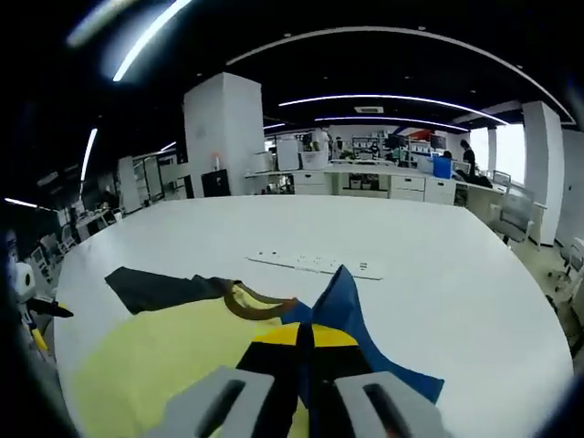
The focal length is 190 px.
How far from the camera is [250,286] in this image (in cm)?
32.9

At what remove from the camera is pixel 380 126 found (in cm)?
539.4

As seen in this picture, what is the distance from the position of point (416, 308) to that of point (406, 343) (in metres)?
0.069

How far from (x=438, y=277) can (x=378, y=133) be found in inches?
261.91

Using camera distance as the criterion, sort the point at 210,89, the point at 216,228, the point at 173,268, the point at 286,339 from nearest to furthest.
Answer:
the point at 286,339, the point at 173,268, the point at 216,228, the point at 210,89

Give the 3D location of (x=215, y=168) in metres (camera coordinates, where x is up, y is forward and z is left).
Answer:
(0.936, 2.448, 1.241)

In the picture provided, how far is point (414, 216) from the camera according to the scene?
593 millimetres

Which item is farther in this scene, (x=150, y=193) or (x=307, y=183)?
(x=150, y=193)

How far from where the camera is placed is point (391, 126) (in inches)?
208.25

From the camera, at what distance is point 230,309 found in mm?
269

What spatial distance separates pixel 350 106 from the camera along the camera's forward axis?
4.807m

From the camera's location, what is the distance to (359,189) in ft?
14.137

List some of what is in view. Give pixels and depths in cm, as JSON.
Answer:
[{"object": "white strip", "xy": [315, 264], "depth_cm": 38.3}]

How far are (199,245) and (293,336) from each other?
0.512 meters

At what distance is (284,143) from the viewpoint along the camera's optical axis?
218.6cm

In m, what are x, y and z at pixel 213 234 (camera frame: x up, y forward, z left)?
(-0.004, 0.572, 0.284)

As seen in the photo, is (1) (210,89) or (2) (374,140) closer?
(1) (210,89)

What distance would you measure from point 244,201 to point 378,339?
0.921 meters
